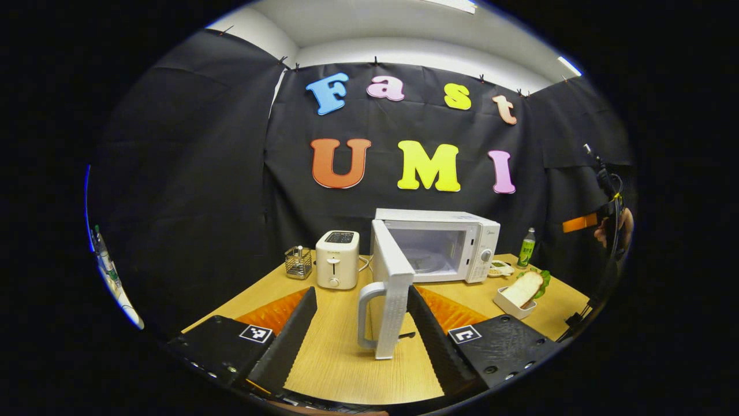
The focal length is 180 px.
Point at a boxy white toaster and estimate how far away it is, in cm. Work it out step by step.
Pixel: (337, 246)
Edge pixels: (316, 258), (357, 260)
Size in the image = sqrt((357 - 316)^2 + (260 - 258)^2) = 41 px
True size ≈ 11.0 cm
Depth = focal length * true size / size in the image = 180 * 11.0 / 41 = 48.3 cm
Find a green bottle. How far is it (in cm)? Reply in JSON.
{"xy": [522, 259], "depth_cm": 53.9}
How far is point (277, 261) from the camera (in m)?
0.917
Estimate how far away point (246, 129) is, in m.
0.661
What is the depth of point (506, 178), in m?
0.803
